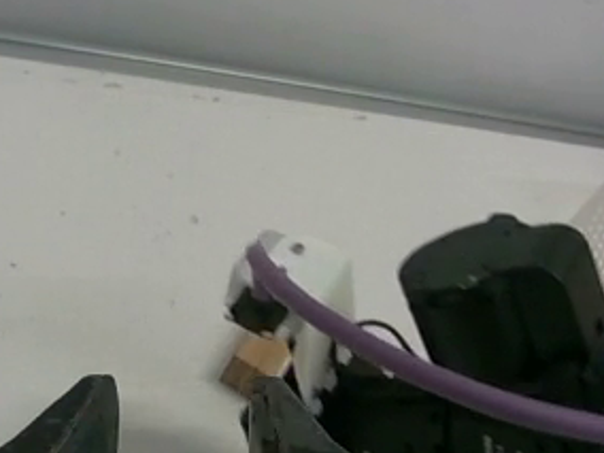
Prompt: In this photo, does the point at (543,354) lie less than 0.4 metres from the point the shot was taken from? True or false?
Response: True.

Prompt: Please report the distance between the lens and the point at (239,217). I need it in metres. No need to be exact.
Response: 0.63 metres.

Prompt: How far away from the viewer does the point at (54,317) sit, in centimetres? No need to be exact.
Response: 51 centimetres.

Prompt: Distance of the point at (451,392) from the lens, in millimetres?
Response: 297 millimetres.

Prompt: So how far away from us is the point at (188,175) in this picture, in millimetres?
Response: 641 millimetres.

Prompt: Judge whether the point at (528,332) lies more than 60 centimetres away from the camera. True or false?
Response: False.

